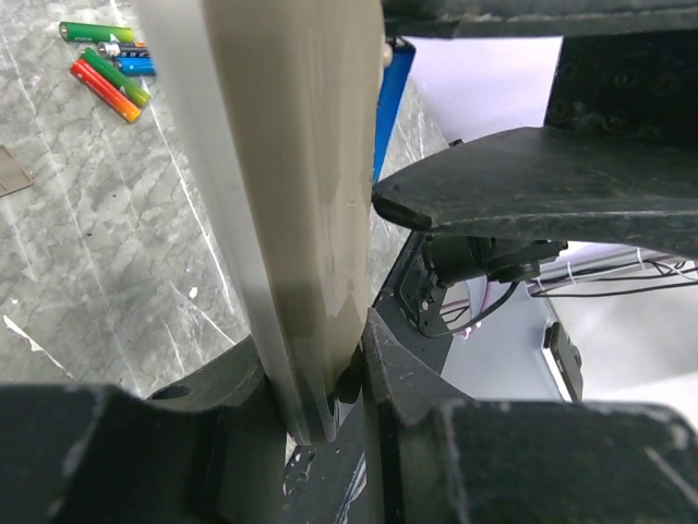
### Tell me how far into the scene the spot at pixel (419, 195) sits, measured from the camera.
7.4 centimetres

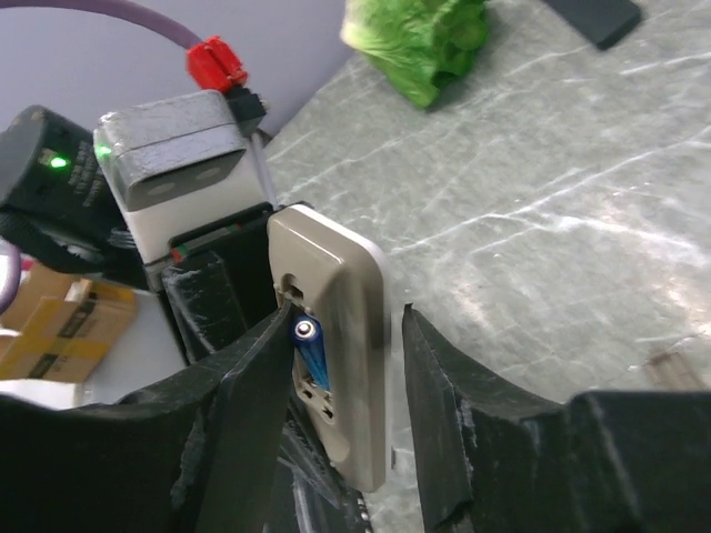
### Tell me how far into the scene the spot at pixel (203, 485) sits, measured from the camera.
7.0 centimetres

